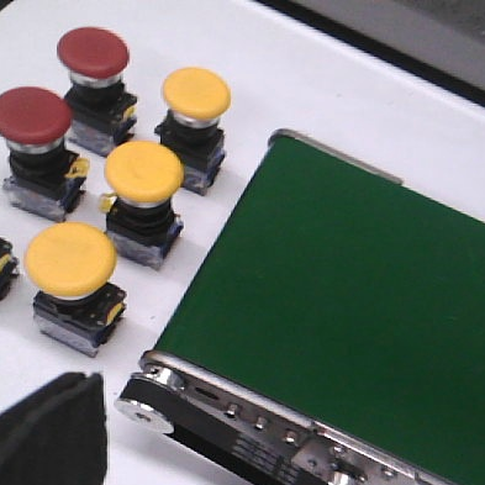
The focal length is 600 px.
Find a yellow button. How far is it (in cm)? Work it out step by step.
Position in the image: (72, 258)
Endpoints: (33, 282), (106, 238)
Size in pixels = √((106 - 33)² + (282 - 238)²) = 85 px
Actual size ≈ 3.6 cm
Distance = focal length · actual size / size in pixels = 600 · 3.6 / 85 = 25.4 cm
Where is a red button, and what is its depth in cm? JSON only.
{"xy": [27, 114], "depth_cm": 30.5}
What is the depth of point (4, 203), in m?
0.359
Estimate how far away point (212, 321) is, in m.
0.278
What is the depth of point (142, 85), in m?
0.430
